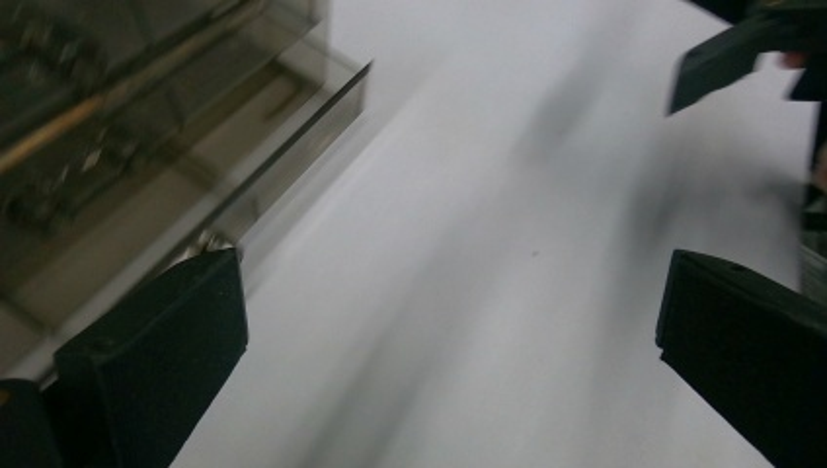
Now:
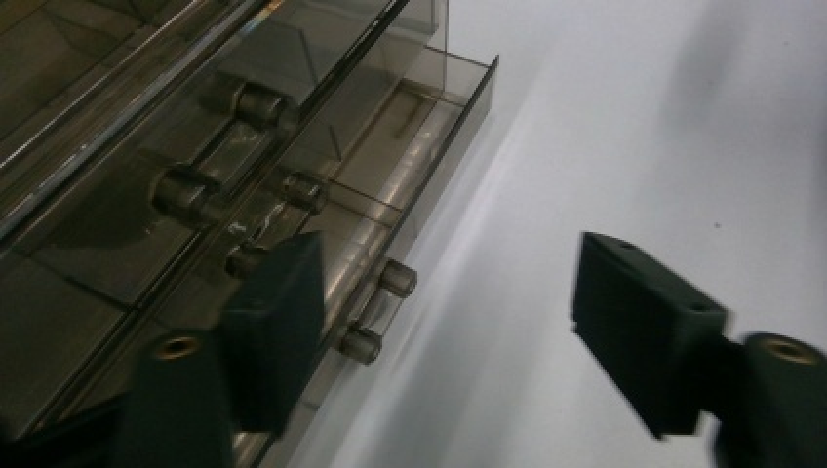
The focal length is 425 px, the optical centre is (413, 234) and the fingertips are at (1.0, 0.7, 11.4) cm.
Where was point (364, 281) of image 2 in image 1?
[183, 246]
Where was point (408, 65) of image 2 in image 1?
[283, 49]
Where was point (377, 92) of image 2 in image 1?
[241, 67]
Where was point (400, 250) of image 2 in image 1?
[236, 227]
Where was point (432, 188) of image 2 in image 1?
[278, 172]
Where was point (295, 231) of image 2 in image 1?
[104, 185]
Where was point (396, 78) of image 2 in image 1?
[266, 59]
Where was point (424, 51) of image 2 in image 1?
[301, 40]
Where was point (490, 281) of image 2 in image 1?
[322, 275]
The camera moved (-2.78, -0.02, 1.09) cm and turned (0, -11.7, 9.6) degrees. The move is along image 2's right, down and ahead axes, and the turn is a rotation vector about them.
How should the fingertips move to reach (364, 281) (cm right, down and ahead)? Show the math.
Match in image 1: (183, 246)
Lens distortion: small
Corrected for the turn = (183, 246) rotated by (0, 11.7, -9.6) degrees = (290, 273)
Shift in x = 290 − 364 = -74 px
Pixels from centre = 290 − 413 = -123 px
Depth = (focal length × move right − pixels from centre × move ahead) / shift = (425 × (-2.78) − (-123) × 1.09) / (-74) = (-1181.5 − (-134.07)) / (-74) = -1047.43 / (-74) = 14.2 cm
Right of the camera = (x − centre x) × depth / focal length = (364 − 413) × 14.2 / 425 = -1.6 cm
Down from the camera = (y − centre y) × depth / focal length = (281 − 234) × 14.2 / 425 = 1.6 cm
From the fingertips = (right, down, depth) − fingertips = (-1.6, 1.6, 14.2) − (1.0, 0.7, 11.4) = (-2.6, 0.9, 2.8) cm
Would closing now pinch that exact spot? no
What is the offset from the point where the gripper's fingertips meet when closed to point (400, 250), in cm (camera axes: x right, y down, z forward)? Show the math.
Match in image 1: (236, 227)
Lens distortion: small
Corrected for the turn = (236, 227) rotated by (0, 11.7, -9.6) degrees = (332, 248)
Shift in x = 332 − 400 = -68 px
Pixels from centre = 332 − 413 = -81 px
Depth = (focal length × move right − pixels from centre × move ahead) / shift = (425 × (-2.78) − (-81) × 1.09) / (-68) = (-1181.5 − (-88.29)) / (-68) = -1093.21 / (-68) = 16.1 cm
Right of the camera = (x − centre x) × depth / focal length = (400 − 413) × 16.1 / 425 = -0.5 cm
Down from the camera = (y − centre y) × depth / focal length = (250 − 234) × 16.1 / 425 = 0.6 cm
From the fingertips = (right, down, depth) − fingertips = (-0.5, 0.6, 16.1) − (1.0, 0.7, 11.4) = (-1.5, -0.1, 4.7) cm
Would closing now pinch that exact spot? no
